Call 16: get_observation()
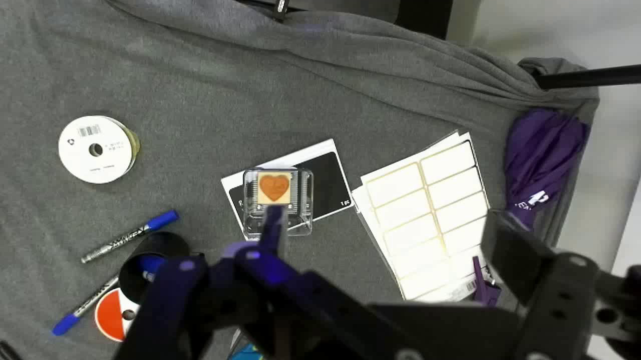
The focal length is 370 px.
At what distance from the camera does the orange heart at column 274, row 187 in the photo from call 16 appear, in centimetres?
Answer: 56.5 cm
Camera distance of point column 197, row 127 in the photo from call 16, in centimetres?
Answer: 57.5 cm
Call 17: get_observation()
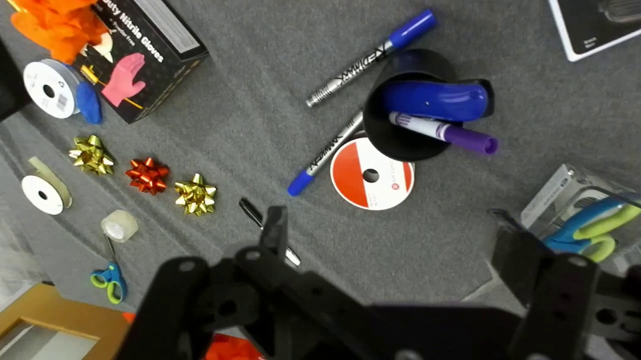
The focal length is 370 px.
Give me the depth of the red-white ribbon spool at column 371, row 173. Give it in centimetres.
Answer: 44.0 cm
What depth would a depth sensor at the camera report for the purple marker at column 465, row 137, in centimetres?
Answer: 27.4 cm
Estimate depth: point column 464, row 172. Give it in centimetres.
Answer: 42.9 cm
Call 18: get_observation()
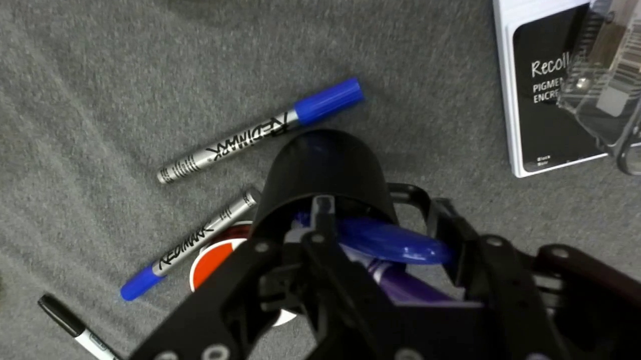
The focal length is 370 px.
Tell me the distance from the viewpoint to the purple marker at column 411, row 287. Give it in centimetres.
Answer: 14.7 cm
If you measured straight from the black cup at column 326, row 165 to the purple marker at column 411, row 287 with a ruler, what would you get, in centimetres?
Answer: 8.1 cm
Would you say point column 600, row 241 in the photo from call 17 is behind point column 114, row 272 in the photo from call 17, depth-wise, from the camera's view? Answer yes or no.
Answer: no
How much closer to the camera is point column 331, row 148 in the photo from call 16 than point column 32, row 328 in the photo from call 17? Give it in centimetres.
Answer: 121.6 cm
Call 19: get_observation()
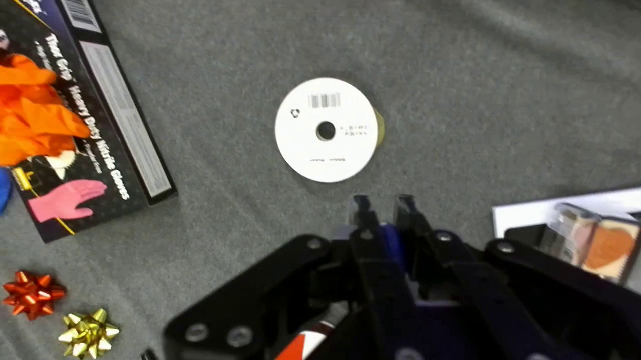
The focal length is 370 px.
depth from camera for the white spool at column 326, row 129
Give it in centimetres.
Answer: 36.0 cm
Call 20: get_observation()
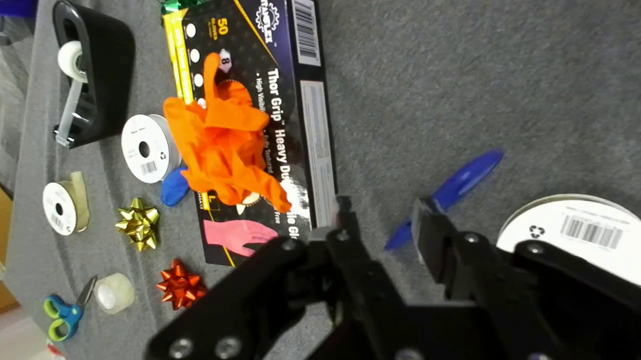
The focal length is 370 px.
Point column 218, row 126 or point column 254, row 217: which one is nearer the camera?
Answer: point column 218, row 126
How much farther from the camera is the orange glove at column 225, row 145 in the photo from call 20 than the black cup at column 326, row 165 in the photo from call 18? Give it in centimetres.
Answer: 7.8 cm
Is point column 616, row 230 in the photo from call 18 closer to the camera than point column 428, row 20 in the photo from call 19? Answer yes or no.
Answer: yes
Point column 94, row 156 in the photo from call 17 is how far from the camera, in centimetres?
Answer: 56.3 cm
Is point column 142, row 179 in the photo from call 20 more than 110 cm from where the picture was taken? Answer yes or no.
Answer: no
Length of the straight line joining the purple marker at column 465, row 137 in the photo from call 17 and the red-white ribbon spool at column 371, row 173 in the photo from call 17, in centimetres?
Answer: 17.4 cm
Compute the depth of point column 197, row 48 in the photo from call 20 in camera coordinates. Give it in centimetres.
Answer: 32.2 cm
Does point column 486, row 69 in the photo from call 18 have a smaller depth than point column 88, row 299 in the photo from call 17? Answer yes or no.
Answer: yes
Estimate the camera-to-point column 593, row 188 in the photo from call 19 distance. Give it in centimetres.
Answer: 35.8 cm
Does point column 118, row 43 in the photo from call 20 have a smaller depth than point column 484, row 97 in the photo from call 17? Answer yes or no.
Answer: no
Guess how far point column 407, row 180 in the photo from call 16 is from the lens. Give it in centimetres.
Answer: 65.3 cm
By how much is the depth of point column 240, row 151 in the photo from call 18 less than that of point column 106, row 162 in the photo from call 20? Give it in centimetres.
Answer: 23.9 cm
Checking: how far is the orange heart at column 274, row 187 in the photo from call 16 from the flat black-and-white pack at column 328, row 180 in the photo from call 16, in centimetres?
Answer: 10.4 cm
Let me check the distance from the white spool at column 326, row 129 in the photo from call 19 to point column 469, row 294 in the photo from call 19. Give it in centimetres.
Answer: 28.2 cm
